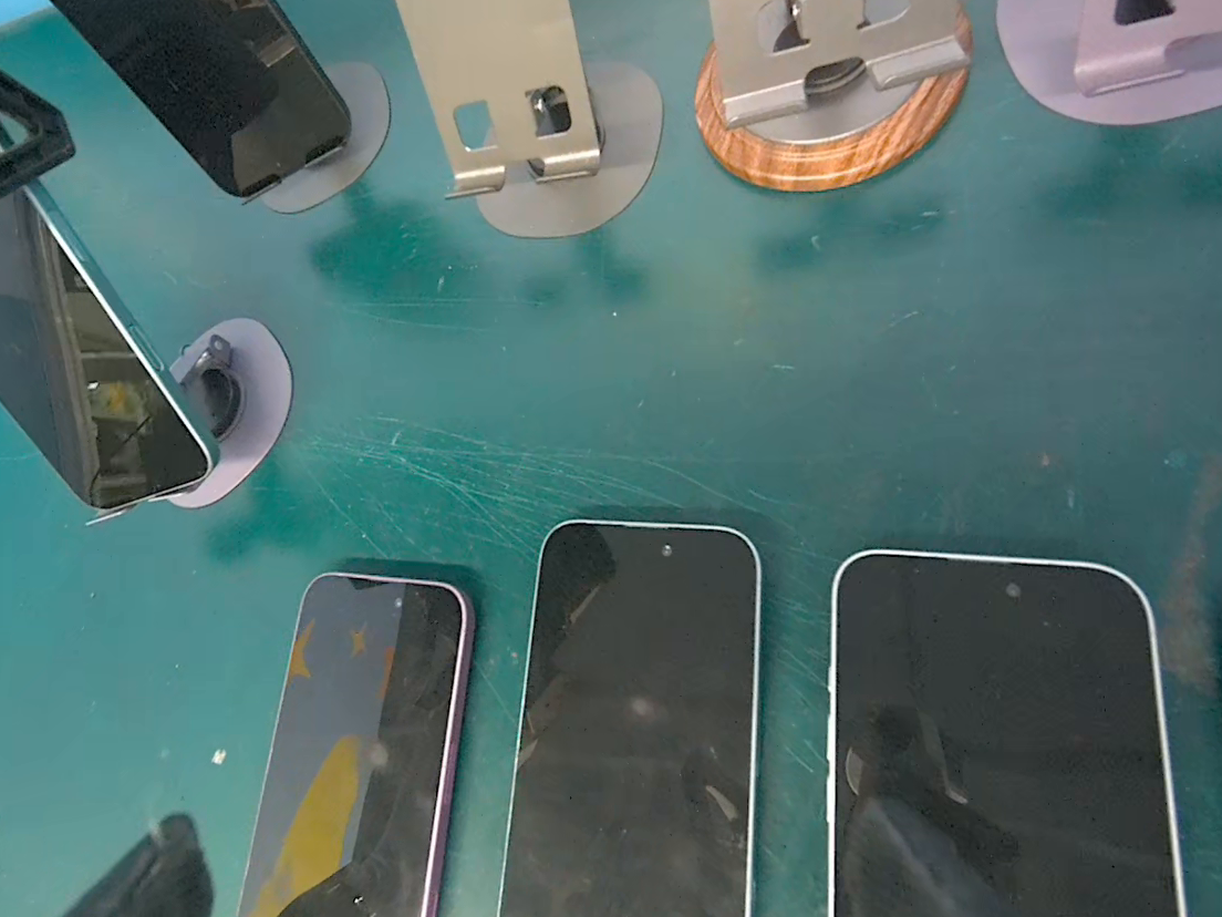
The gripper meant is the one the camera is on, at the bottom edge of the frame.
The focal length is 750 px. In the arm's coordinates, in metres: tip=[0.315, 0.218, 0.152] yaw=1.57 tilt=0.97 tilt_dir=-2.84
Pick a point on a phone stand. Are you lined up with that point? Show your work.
Phone stand: pixel (548, 124)
Spot straight below the gripper: (697, 819)
Offset right in the image: about -0.022 m
Offset up in the image: about 0.212 m
Image right, in the arm's axes = (cos(yaw), sin(yaw)) = (cos(1.57), sin(1.57)) = (0.001, 1.000)
Image up, in the arm's axes = (-sin(yaw), cos(yaw)) = (-1.000, 0.001)
Move = offset right * image right + offset up * image up = -0.022 * (0.001, 1.000) + 0.212 * (-1.000, 0.001) = (-0.212, -0.022) m
New position = tip + move = (0.315, 0.218) + (-0.212, -0.022) = (0.103, 0.196) m
Distance to move = sqrt((-0.212)^2 + (-0.022)^2) = 0.213 m
Lined up (within 0.02 m)? 0.213 >= 0.02, so no
